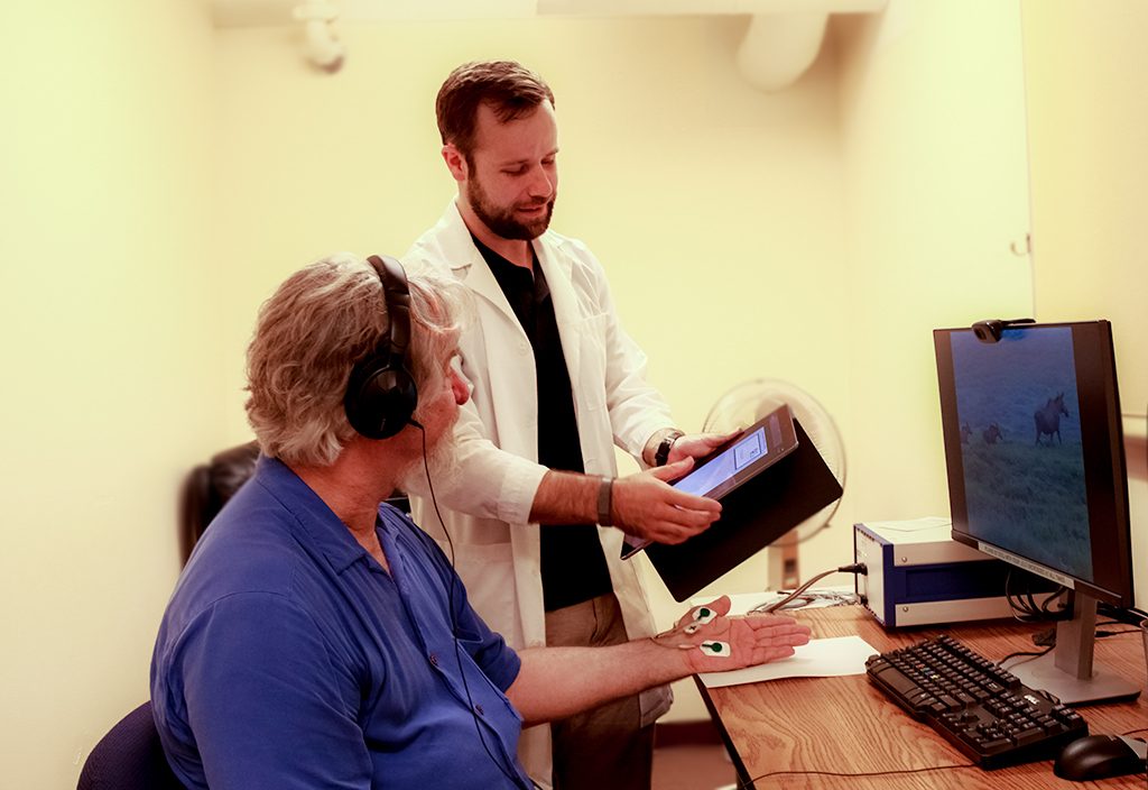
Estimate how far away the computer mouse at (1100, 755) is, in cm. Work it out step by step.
Edges: (1054, 763), (1147, 750)
Real size ≈ 10.2 cm
Size in the image = √((1147 − 1054)² + (763 − 750)²) = 94 px
Focal length ≈ 1000 px
Depth = focal length × real size / size in the image = 1000 × 10.2 / 94 = 108.5 cm
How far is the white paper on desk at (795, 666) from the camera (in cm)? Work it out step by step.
Edges: (700, 675), (868, 659)
Real size ≈ 25.4 cm
Size in the image = √((868 − 700)² + (675 − 659)²) = 169 px
Depth = focal length × real size / size in the image = 1000 × 25.4 / 169 = 150.3 cm
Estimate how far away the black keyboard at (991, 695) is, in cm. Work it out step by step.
Edges: (877, 654), (1054, 758)
Real size ≈ 25.1 cm
Size in the image = √((1054 − 877)² + (758 − 654)²) = 205 px
Depth = focal length × real size / size in the image = 1000 × 25.1 / 205 = 122.4 cm
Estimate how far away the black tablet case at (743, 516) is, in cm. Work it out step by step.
Edges: (649, 558), (816, 449)
Real size ≈ 30.8 cm
Size in the image = √((816 − 649)² + (558 − 449)²) = 199 px
Depth = focal length × real size / size in the image = 1000 × 30.8 / 199 = 154.8 cm
